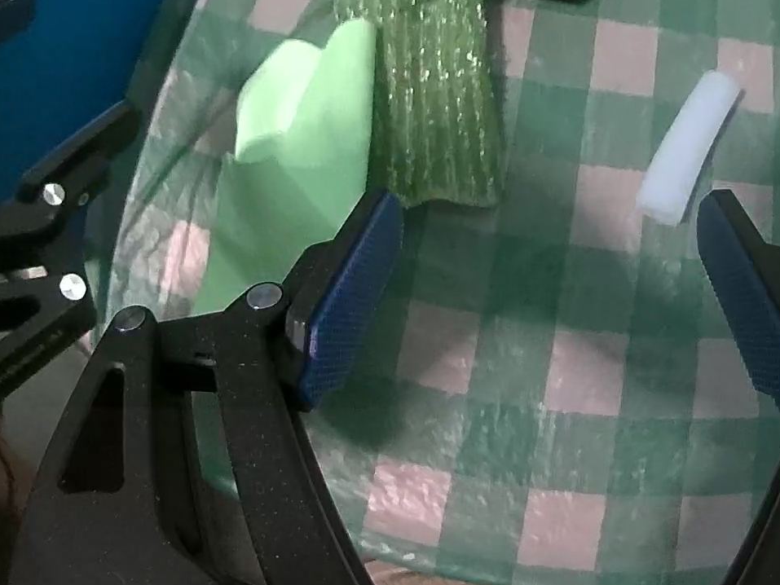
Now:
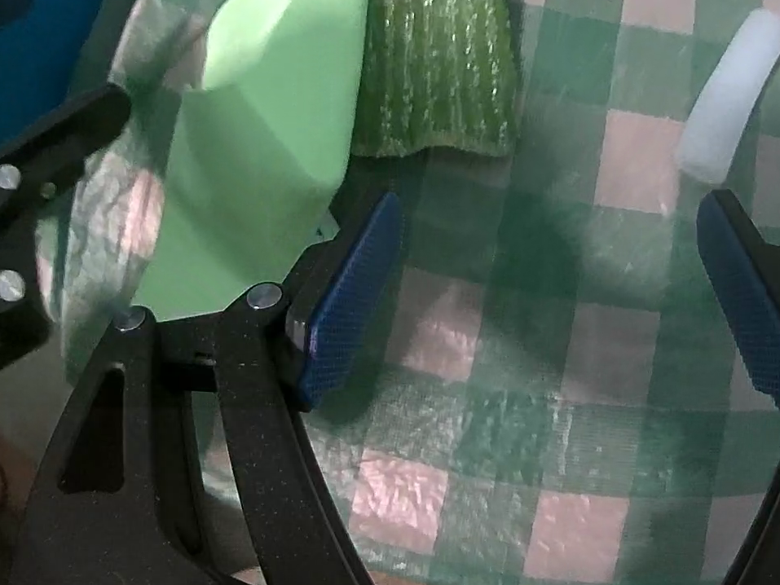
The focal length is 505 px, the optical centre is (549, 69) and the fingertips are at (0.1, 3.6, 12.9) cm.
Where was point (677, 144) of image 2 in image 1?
[639, 192]
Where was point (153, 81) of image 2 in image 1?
[187, 144]
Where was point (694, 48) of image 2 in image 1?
[654, 108]
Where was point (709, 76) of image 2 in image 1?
[666, 132]
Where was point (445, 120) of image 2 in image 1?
[441, 178]
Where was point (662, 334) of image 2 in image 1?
[631, 354]
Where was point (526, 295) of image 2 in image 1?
[513, 322]
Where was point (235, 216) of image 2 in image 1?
[270, 259]
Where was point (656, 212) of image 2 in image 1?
[623, 250]
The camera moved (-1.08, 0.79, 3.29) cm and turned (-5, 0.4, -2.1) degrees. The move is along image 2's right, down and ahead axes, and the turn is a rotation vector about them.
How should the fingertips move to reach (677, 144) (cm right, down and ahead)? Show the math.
In image 1: (639, 192)
Lens distortion: small
Without the rotation = (639, 192) rotated by (5, -0.4, 2.1) degrees = (630, 149)
Shift in x = 630 - 677 = -47 px
Pixels from centre = 630 - 549 = 81 px
Depth = (focal length · move right - pixels from centre · move ahead) / shift = (505 · (-1.08) - 81 · 3.29) / (-47) = (-545.4 - 266.49) / (-47) = -811.89 / (-47) = 17.3 cm
Right of the camera ≈ 4.5 cm
Down from the camera ≈ 2.7 cm
From the fingertips = (right, down, depth) - fingertips = (4.5, 2.7, 17.3) - (0.1, 3.6, 12.9) = (4.4, -0.9, 4.4) cm
Between the fingers? no
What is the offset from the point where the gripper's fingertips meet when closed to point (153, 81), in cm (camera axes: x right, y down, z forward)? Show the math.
In image 1: (187, 144)
Lens distortion: too large to triangulate
Depth ≈ 16.0 cm
Right of the camera ≈ -16.2 cm
Down from the camera ≈ 0.5 cm
From the fingertips = (right, down, depth) - fingertips = (-16.2, 0.5, 16.0) - (0.1, 3.6, 12.9) = (-16.3, -3.1, 3.1) cm
Between the fingers? no
